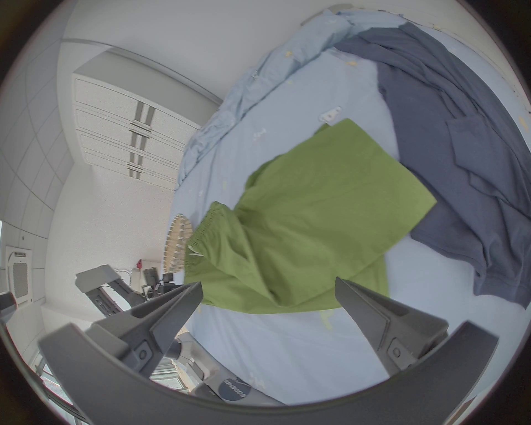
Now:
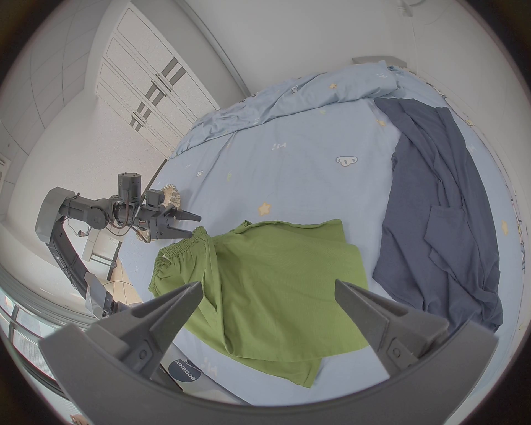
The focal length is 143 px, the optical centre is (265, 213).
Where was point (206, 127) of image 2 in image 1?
[193, 149]
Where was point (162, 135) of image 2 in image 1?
[161, 173]
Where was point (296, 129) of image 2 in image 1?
[270, 110]
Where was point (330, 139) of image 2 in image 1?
[306, 103]
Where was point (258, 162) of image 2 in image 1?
[245, 158]
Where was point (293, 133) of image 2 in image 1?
[269, 115]
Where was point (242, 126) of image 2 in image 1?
[222, 133]
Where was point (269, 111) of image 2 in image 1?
[241, 107]
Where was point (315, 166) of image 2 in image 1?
[301, 135]
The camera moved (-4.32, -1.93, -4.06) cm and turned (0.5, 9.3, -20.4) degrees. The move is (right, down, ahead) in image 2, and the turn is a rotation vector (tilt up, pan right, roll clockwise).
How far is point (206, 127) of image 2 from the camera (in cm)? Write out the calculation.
Match in image 1: (193, 149)
Lens distortion: too large to triangulate
Depth by eye: about 81.4 cm
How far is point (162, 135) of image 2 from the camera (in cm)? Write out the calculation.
Match in image 1: (161, 173)
Lens distortion: too large to triangulate
Depth by eye: about 154.6 cm
